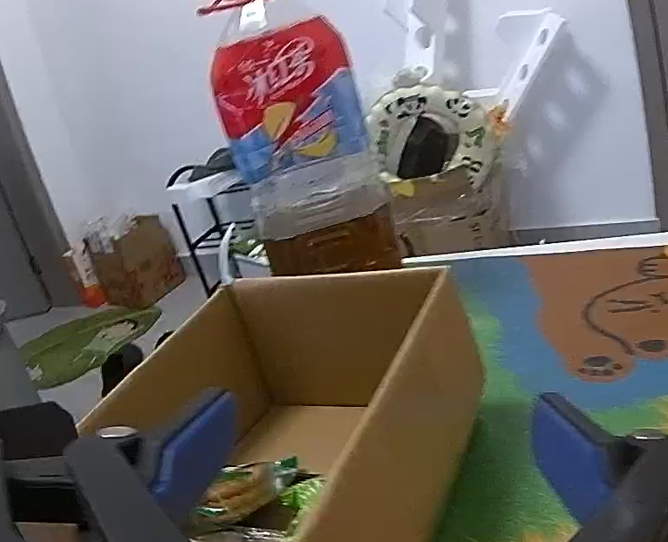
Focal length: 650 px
how far away is pixel 175,135 from pixel 14,27
a: 1.2 ft
b: 2.0 ft
c: 4.9 ft
d: 3.1 ft

d: 3.1 ft

Taking depth into account, what's the distance between pixel 70,103 and pixel 126,339?
a: 1.0 ft
b: 3.5 ft
c: 1.9 ft

b: 3.5 ft

Looking at this photo, would you say pixel 14,27 is nearer to the camera than pixel 522,37?
a: No
b: Yes

a: No

How distant is pixel 109,342 from pixel 494,398?
a: 7.3 ft
b: 3.9 ft

a: 7.3 ft

Say the depth of pixel 70,103.
a: 4.4 ft
b: 8.5 ft
c: 16.6 ft

b: 8.5 ft

